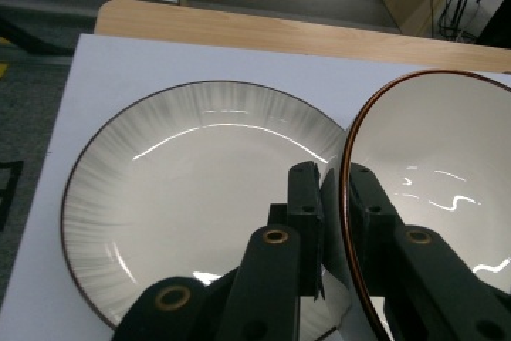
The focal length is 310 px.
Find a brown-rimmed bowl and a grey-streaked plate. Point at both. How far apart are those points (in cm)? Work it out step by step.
Brown-rimmed bowl: pixel (477, 206), depth ≈ 13.6 cm
Grey-streaked plate: pixel (193, 192), depth ≈ 20.2 cm
Offset in the image plane ≈ 14.8 cm
Depth offset = 20.2 - 13.6 = 6.6 cm
Total distance = sqrt(offset in the image plane^2 + depth offset^2) = sqrt(14.8^2 + 6.6^2) = 16.2 cm
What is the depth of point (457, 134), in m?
0.120
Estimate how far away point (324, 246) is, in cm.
8.2
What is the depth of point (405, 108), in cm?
10.3
